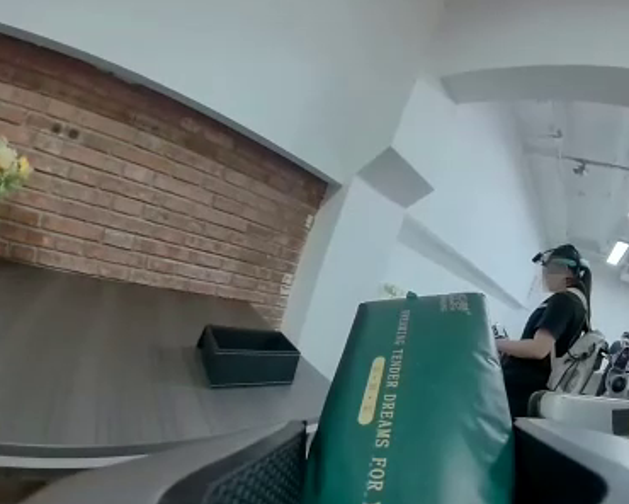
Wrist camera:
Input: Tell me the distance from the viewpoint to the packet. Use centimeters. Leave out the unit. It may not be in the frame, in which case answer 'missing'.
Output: 8.5
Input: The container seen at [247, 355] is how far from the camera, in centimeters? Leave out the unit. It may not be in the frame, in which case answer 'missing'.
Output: 53.7
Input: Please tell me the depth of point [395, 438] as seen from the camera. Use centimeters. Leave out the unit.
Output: 8.2
